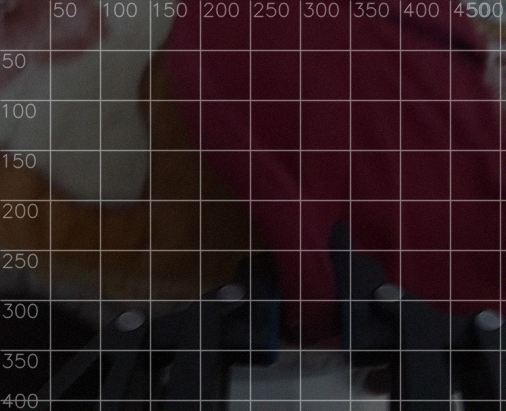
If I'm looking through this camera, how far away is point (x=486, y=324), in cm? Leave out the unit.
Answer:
6.1
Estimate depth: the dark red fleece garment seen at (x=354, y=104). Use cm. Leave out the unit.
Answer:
22.1
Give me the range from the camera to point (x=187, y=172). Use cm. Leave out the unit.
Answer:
18.5
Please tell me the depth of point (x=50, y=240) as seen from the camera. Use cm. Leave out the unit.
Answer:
15.5
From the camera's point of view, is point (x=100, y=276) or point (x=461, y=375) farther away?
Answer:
point (x=100, y=276)
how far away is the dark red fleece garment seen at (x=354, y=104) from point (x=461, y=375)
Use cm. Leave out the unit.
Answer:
19.9
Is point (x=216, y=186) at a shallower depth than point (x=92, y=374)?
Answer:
no
